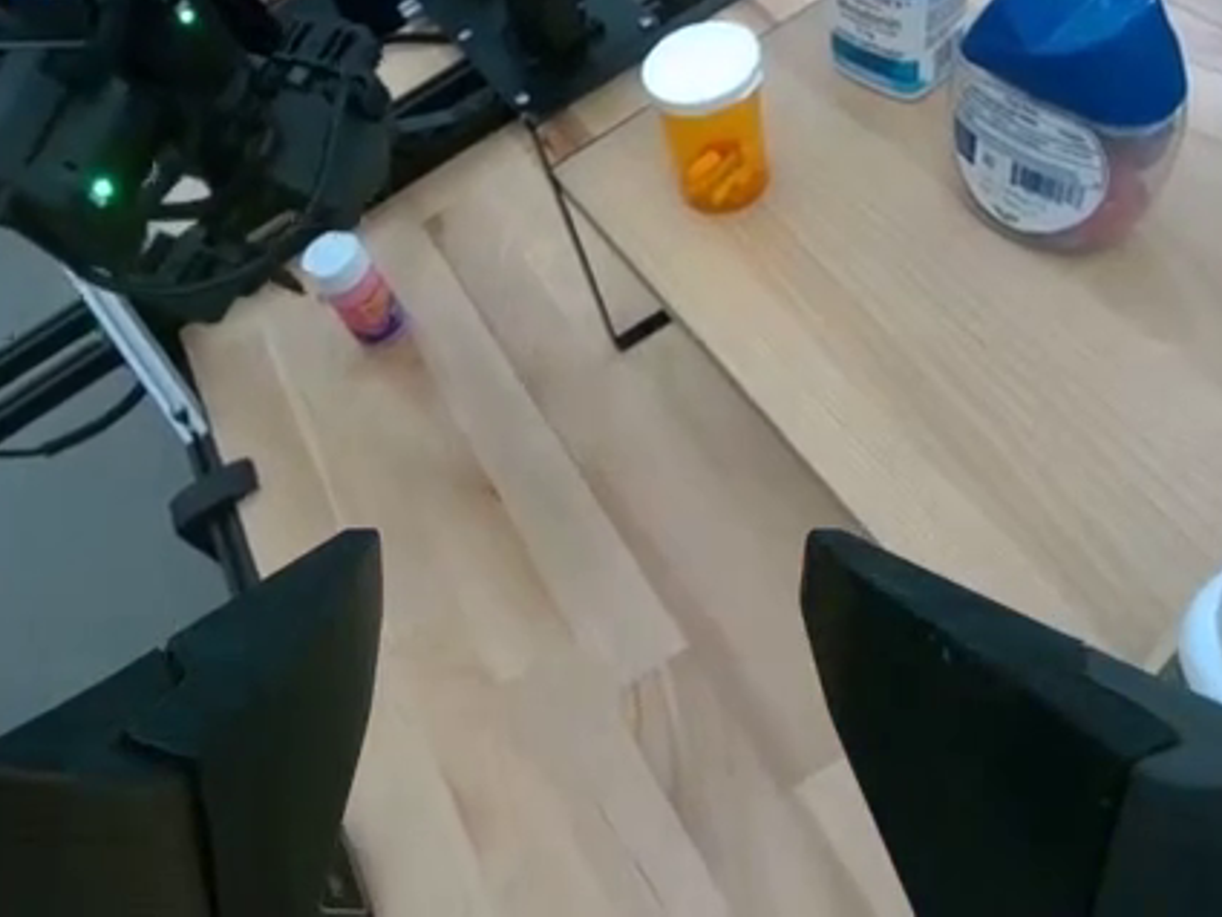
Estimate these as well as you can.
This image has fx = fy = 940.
Need the small orange bottle located at (x=704, y=64)'s length. In metres, please. A rough figure will do.
0.07 metres
Jaw opening for the small orange bottle located at (x=704, y=64)? In metres, please. A rough figure will do.
0.04 metres
